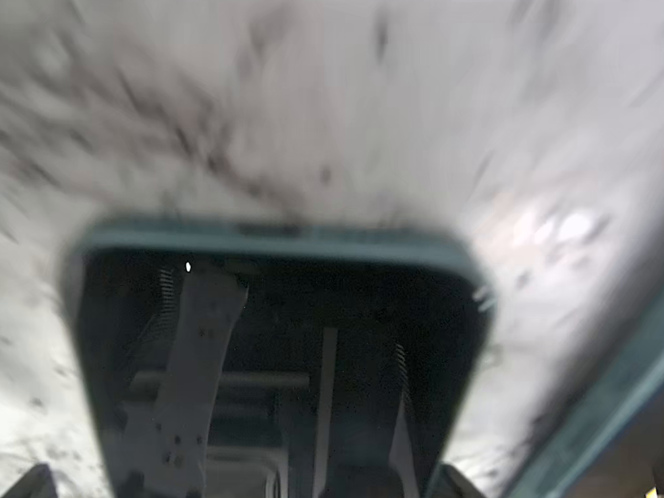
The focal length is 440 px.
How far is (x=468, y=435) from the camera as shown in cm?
10.3

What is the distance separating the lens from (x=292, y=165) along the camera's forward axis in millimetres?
65

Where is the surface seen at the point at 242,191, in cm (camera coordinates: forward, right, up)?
(6.7, -1.4, 0.8)

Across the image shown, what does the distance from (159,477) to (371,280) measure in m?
0.072

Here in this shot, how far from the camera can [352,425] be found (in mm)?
96

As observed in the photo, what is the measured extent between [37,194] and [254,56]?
0.042 meters

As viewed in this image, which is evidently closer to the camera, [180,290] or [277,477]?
[180,290]

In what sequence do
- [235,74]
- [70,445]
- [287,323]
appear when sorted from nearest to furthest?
1. [235,74]
2. [287,323]
3. [70,445]

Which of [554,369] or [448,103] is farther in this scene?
[554,369]

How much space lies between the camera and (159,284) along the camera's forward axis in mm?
75

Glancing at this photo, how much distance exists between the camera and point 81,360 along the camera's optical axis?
8.4 centimetres

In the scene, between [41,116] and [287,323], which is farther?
[287,323]

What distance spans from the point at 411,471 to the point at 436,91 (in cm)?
7.8

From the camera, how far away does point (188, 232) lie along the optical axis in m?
0.070

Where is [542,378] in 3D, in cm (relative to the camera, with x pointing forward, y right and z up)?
(9.3, 3.7, -2.2)

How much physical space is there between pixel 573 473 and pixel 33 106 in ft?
0.382

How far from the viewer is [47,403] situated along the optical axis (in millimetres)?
93

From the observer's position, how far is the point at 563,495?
0.107 meters

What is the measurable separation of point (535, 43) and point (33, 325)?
0.095m

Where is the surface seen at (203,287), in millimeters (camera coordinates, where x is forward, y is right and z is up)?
(75, -23, -6)

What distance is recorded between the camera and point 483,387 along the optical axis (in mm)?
95

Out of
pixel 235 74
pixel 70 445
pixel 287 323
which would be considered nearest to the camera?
pixel 235 74

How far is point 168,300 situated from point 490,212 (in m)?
0.054
